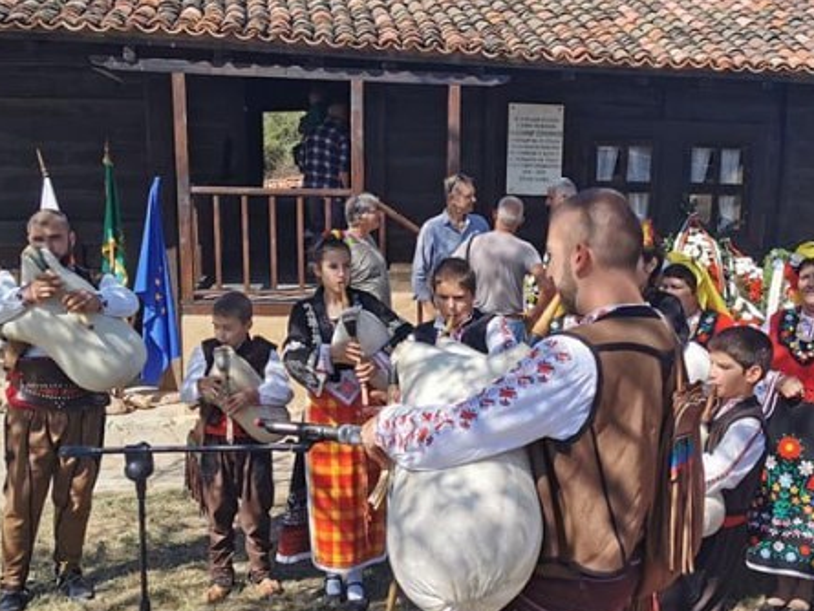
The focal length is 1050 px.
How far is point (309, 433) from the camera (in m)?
2.593
